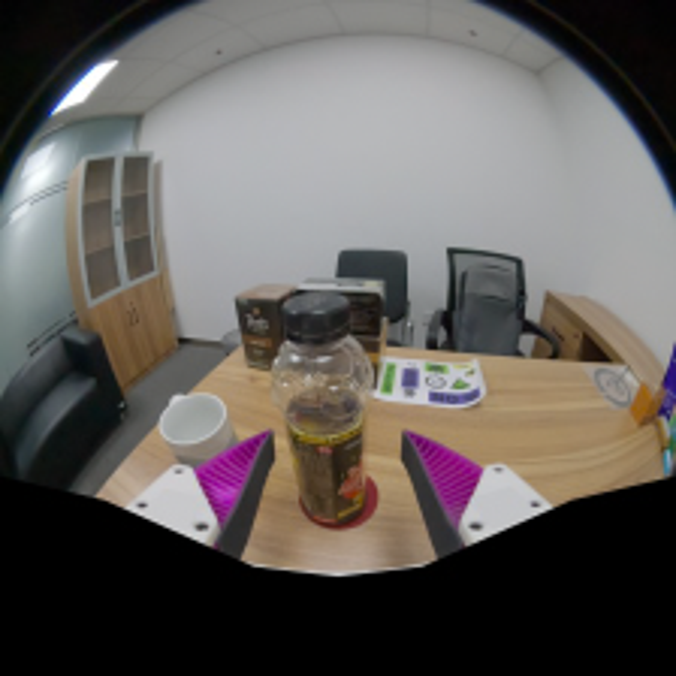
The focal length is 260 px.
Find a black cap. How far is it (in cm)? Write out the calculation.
Pixel: (318, 318)
Edges: (285, 318), (348, 318)
Apparent size = 348 - 285 = 63 px
True size ≈ 3.4 cm
Distance = focal length × true size / apparent size = 260 × 3.4 / 63 = 14.0 cm
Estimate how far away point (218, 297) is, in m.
1.940
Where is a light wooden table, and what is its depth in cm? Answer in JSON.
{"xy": [514, 408], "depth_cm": 36.8}
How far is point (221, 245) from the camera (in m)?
1.749
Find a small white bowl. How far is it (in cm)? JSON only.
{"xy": [194, 420], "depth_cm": 29.7}
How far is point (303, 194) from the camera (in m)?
1.476
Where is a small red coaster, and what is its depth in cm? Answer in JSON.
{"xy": [366, 508], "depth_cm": 24.6}
